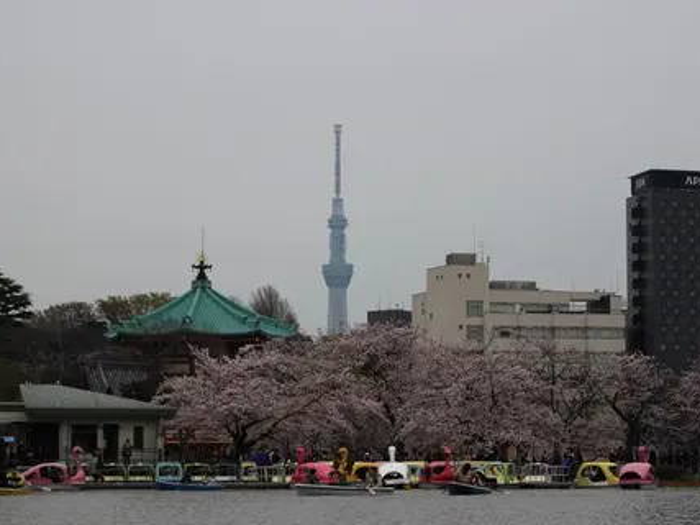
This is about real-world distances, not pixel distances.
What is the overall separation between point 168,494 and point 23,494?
583 centimetres

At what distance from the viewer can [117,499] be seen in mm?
61189

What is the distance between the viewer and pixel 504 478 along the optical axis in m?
75.6

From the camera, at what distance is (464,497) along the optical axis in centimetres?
6337

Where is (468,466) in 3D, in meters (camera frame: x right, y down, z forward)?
(5.08, 8.78, 68.83)

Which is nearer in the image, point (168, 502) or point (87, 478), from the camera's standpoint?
point (168, 502)

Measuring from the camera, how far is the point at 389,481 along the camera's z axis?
7023cm

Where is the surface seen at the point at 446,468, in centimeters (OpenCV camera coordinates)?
(442, 940, 7310)

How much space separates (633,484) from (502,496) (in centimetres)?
1092

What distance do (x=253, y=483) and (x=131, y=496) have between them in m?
10.2

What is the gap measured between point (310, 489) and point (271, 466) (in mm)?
11154

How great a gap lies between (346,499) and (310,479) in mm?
7898

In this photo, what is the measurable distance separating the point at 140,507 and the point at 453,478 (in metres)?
20.4

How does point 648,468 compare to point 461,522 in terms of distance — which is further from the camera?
point 648,468

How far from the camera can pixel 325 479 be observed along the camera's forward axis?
70.2 metres

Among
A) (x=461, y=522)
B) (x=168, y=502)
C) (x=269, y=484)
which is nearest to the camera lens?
(x=461, y=522)

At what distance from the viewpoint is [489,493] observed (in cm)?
6637

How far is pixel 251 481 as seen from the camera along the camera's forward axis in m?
74.2

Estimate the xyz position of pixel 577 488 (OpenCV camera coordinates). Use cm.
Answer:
(1063, 1052, 7450)

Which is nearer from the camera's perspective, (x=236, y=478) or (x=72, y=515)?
(x=72, y=515)

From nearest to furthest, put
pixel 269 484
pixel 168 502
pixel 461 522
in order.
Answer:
pixel 461 522
pixel 168 502
pixel 269 484

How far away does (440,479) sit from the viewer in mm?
73167

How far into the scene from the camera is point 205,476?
242 ft
